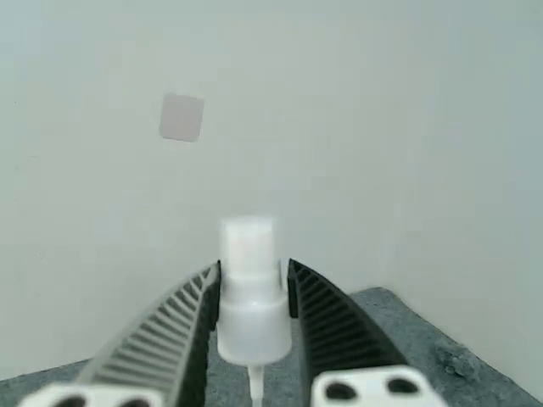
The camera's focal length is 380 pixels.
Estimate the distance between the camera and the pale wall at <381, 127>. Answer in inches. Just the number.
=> 29.1
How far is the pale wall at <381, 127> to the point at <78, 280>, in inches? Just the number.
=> 23.0
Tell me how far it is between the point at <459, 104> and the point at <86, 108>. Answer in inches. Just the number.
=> 25.4
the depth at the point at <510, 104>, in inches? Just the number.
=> 25.8
